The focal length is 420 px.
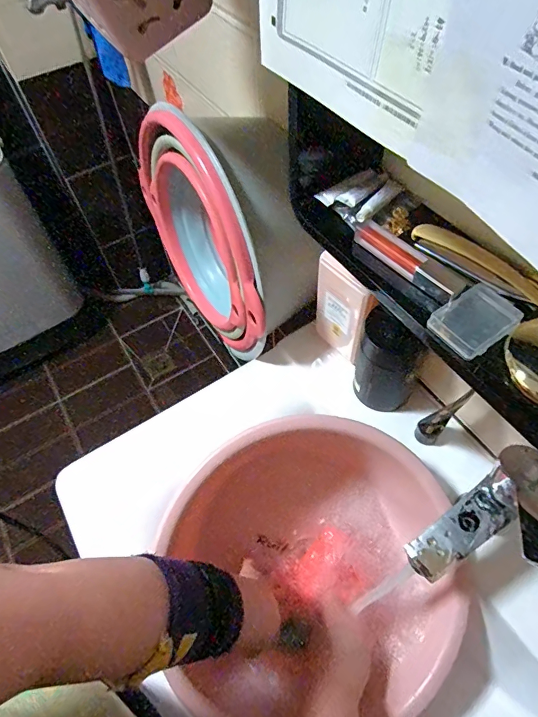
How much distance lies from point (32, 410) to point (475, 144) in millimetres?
1895

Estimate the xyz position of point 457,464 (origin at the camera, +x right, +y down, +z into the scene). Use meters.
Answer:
(0.247, 0.138, 0.553)

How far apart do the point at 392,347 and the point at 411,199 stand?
17.4 centimetres

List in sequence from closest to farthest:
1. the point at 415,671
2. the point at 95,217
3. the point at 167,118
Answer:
the point at 415,671 < the point at 167,118 < the point at 95,217

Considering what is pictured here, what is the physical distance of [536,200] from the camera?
17.8 cm

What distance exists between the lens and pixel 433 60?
0.642 feet

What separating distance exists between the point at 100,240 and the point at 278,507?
59.63 inches

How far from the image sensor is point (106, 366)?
70.73 inches

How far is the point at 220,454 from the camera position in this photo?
1.489 feet

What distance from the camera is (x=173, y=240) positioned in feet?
2.48

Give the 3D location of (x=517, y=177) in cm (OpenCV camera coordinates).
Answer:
(10.6, -7.7, 18.0)

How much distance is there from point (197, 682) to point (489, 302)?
0.47 meters

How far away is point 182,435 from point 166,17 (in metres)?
0.51

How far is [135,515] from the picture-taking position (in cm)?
66.0

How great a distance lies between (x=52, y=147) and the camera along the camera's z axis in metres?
1.37

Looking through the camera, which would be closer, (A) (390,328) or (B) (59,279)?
(A) (390,328)

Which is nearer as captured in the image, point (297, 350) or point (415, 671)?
point (415, 671)

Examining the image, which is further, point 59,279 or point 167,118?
point 59,279

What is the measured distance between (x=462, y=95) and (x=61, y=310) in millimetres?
1893

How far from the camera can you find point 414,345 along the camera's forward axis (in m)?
0.51

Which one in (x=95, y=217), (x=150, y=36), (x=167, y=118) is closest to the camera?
(x=150, y=36)

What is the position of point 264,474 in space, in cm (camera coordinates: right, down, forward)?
(-0.6, 16.3, 59.4)

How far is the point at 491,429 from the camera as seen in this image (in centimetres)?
52.4
